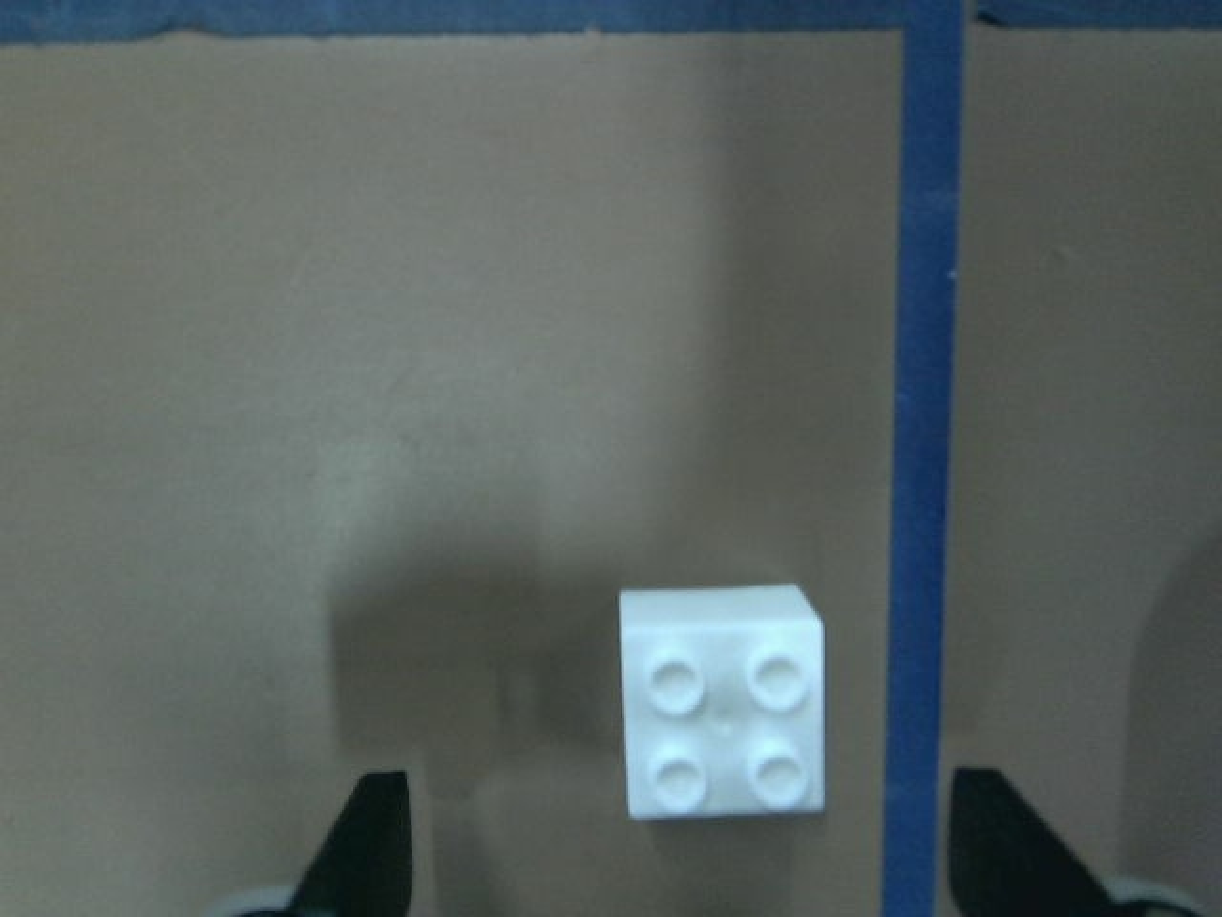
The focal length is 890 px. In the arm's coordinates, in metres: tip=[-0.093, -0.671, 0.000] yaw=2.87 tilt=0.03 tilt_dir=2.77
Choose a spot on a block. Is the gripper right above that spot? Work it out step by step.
Block: at (724, 703)
Spot straight below the gripper: (684, 779)
Offset right in the image ≈ 0.006 m
Offset up in the image ≈ 0.018 m
Image right, in the arm's axes = (cos(yaw), sin(yaw)) = (cos(2.87), sin(2.87)) = (-0.963, 0.268)
Image up, in the arm's axes = (-sin(yaw), cos(yaw)) = (-0.268, -0.963)
Move = offset right · image right + offset up · image up = 0.006 · (-0.963, 0.268) + 0.018 · (-0.268, -0.963) = (-0.011, -0.016) m
Target = tip + move = (-0.093, -0.671) + (-0.011, -0.016) = (-0.104, -0.687) m
Length of the move = √((-0.011)² + (-0.016)²) = 0.019 m
Lined up (within 0.02 m)? 0.019 < 0.02, so yes
